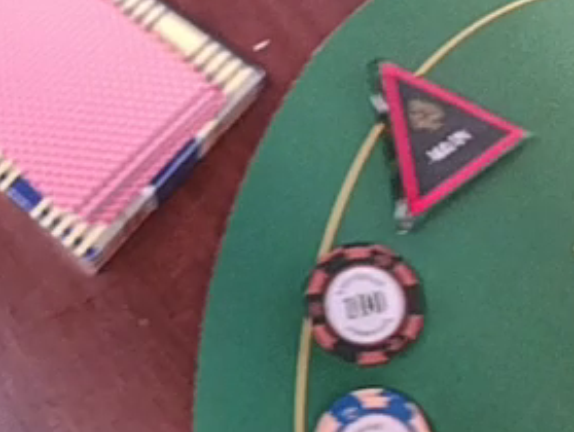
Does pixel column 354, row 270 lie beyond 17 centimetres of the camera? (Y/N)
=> Y
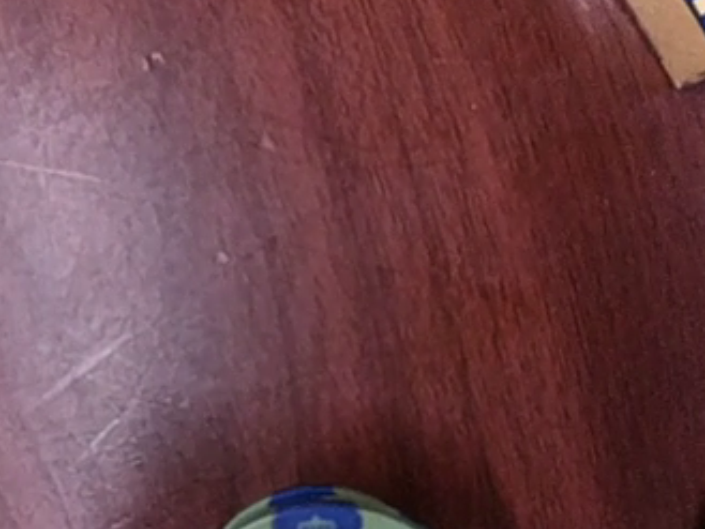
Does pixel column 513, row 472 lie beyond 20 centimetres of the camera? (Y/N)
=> N
